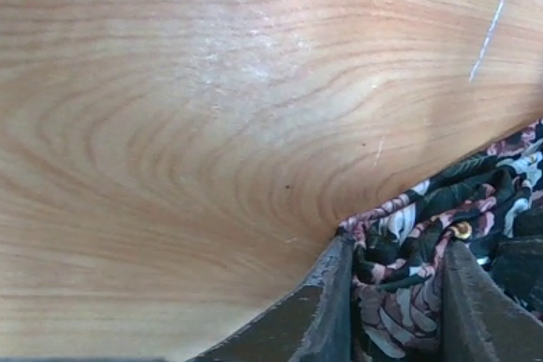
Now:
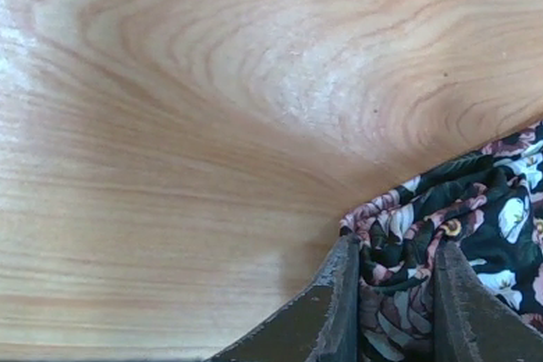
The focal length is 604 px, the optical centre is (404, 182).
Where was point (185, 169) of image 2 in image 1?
[62, 264]
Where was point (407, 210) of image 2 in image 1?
moved
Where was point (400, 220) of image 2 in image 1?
moved
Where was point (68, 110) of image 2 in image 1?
out of view
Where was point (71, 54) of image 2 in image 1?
out of view
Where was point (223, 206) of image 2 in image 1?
[109, 303]
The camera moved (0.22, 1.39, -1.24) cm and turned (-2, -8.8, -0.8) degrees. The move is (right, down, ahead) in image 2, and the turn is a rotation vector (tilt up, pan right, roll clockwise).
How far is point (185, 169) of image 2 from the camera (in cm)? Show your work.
Same point in image 1: (62, 264)
Lens distortion: small
Corrected for the turn = (62, 264) rotated by (2, 8.8, 0.8) degrees = (176, 234)
Parallax in y = 234 − 169 = 65 px
Pixels from centre = 234 − 182 = 52 px
Depth = (focal length × move down − pixels from centre × move ahead) ÷ parallax = (604 × 1.39 − 52 × (-1.24)) ÷ 65 = (839.56 − (-64.48)) ÷ 65 = 904.04 ÷ 65 = 13.9 cm
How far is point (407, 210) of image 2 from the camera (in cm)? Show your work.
Same point in image 1: it moved, so can't triangulate
Estimated depth ≈ 15.2 cm
